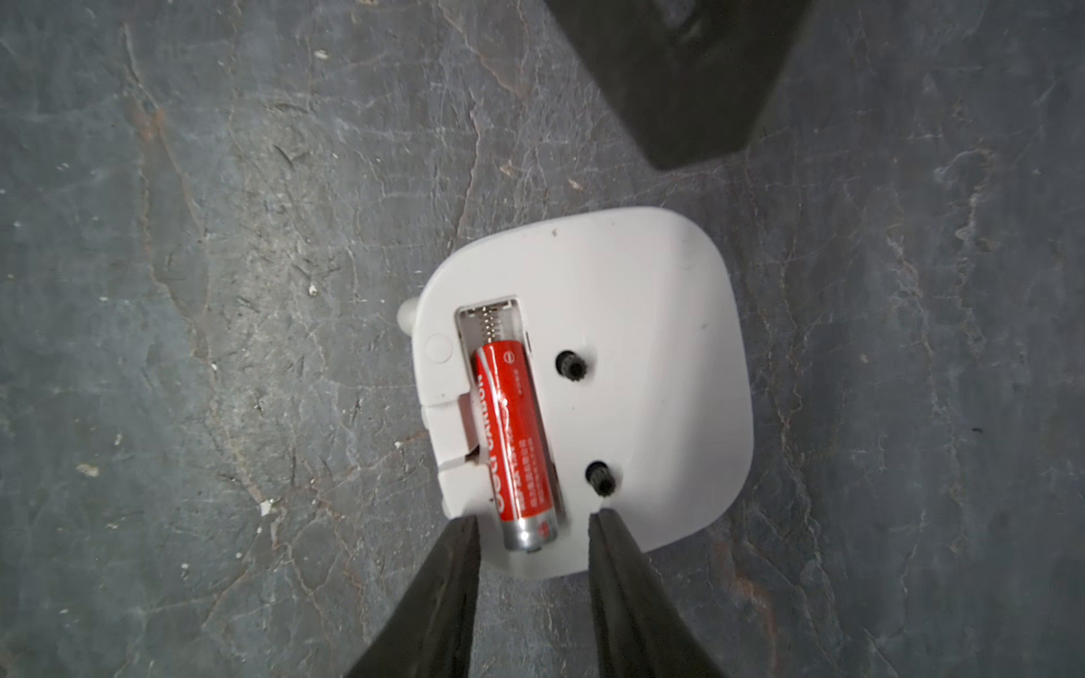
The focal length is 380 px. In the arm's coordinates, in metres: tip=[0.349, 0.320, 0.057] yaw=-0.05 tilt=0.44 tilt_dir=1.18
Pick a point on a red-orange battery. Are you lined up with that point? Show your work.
Red-orange battery: pixel (517, 476)
Going straight down, the gripper lands at: (534, 534)
Offset right in the picture ≈ -0.004 m
Offset up in the picture ≈ 0.015 m
Picture right, in the arm's axes = (cos(yaw), sin(yaw)) = (cos(-0.05), sin(-0.05)) = (0.999, -0.050)
Picture up, in the arm's axes = (-sin(yaw), cos(yaw)) = (0.050, 0.999)
Move = offset right * picture right + offset up * picture up = -0.004 * (0.999, -0.050) + 0.015 * (0.050, 0.999) = (-0.003, 0.015) m
Goal = tip + move = (0.349, 0.320) + (-0.003, 0.015) = (0.346, 0.335) m
Distance to move = sqrt((-0.003)^2 + 0.015^2) = 0.015 m
Lined up (within 0.02 m)? 0.015 < 0.02, so yes
